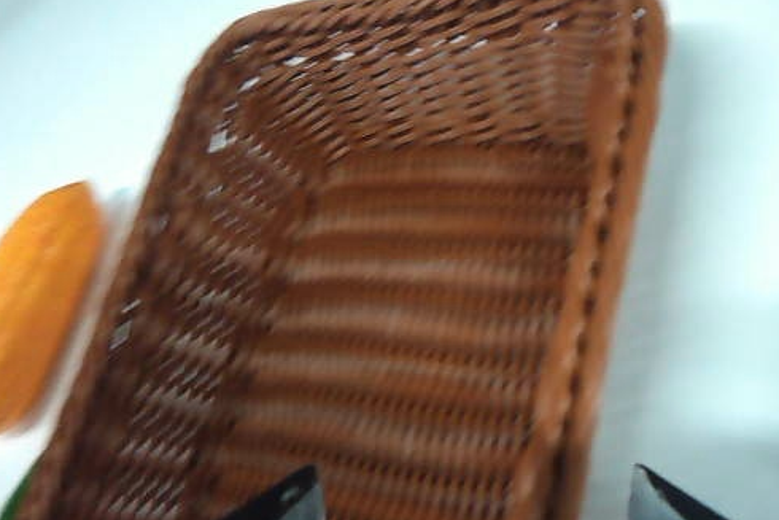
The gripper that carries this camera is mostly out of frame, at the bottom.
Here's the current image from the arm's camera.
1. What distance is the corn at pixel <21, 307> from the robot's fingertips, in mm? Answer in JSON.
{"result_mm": 294}
